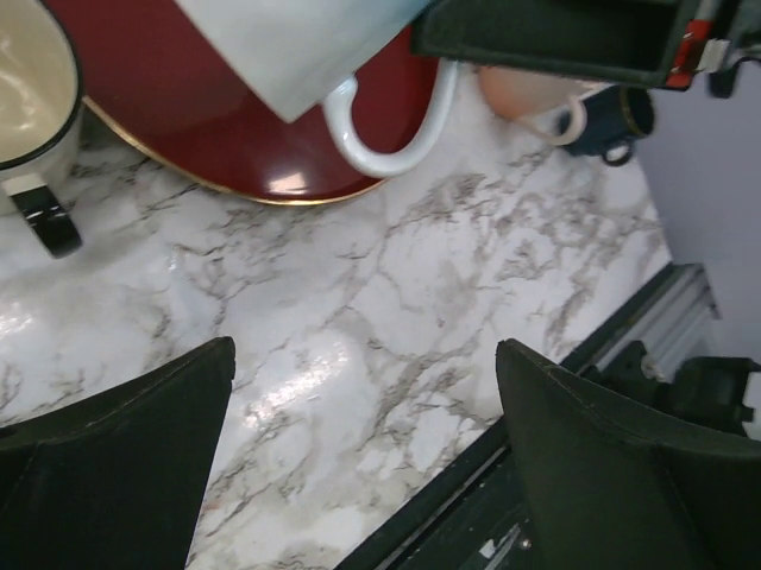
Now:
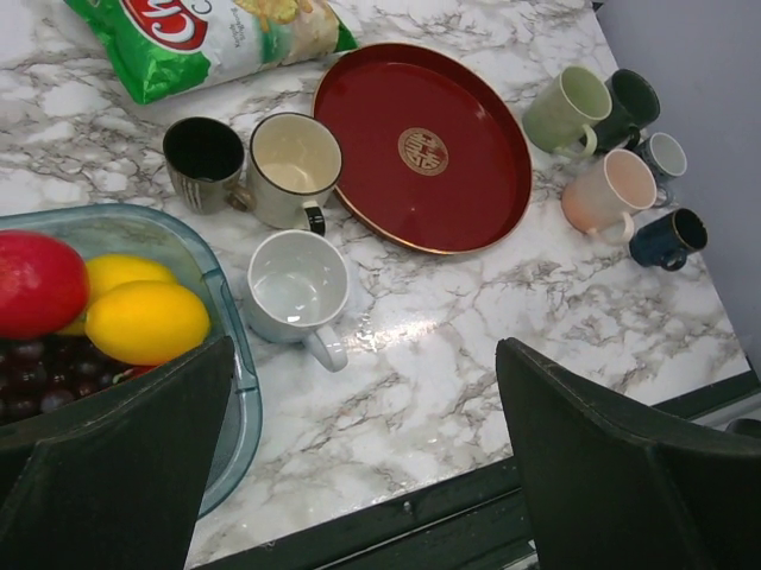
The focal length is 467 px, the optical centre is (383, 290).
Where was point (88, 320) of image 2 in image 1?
out of view
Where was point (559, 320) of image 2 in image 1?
[489, 257]
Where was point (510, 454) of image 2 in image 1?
[450, 459]
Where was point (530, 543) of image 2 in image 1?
[483, 552]
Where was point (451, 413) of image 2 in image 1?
[369, 439]
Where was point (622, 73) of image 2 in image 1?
out of view
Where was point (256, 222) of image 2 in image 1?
out of view
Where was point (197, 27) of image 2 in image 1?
out of view
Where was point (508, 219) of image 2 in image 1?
[411, 118]
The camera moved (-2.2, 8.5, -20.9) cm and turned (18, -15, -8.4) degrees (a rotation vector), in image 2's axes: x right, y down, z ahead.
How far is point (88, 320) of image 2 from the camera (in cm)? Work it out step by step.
In image 1: out of view, so can't triangulate
Estimated depth ≈ 32.0 cm
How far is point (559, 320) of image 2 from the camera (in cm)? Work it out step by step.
In image 1: (489, 257)
Lens distortion: small
Without the rotation = (489, 257) rotated by (-18, 15, 8.4) degrees = (629, 439)
Shift in y = 439 − 320 = 119 px
Pixels from centre = 439 − 290 = 149 px
Depth = (focal length × move down − pixels from centre × move ahead) ÷ shift = (467 × 8.5 − 149 × (-20.9)) ÷ 119 = (3969.5 − (-3114.1)) ÷ 119 = 7083.6 ÷ 119 = 59.5 cm
